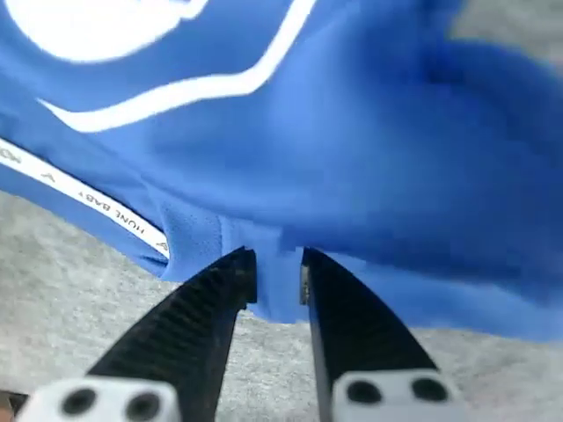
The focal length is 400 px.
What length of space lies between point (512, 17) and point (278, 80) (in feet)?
0.192

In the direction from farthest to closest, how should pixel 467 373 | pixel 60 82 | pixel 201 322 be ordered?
pixel 467 373, pixel 60 82, pixel 201 322

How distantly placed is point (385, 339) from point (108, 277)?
0.431 ft

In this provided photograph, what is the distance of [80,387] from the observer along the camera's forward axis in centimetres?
7.5

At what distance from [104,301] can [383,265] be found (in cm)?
13.0

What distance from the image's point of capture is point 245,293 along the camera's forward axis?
125 mm

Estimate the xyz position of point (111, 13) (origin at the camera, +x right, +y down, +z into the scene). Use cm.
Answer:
(-4.4, -5.1, 10.7)

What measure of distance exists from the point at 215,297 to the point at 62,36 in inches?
3.35

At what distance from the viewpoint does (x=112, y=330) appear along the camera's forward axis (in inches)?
8.09

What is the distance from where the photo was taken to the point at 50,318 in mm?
206

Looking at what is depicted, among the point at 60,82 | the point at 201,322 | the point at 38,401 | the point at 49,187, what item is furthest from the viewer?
the point at 49,187

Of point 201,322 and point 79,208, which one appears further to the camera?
point 79,208

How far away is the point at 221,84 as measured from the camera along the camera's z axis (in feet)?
0.367

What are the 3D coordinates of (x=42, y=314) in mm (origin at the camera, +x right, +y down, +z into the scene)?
(-119, 55, 205)

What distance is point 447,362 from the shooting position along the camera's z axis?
19.1cm

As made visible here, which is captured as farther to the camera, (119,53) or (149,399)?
(119,53)

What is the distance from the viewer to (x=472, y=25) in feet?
0.320

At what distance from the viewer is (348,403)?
0.238ft

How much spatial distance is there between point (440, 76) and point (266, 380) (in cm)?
18.1

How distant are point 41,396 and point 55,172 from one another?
0.089 m

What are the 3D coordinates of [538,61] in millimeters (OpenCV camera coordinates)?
(66, -36, 100)

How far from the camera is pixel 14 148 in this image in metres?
0.137

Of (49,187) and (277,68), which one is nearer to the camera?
(277,68)
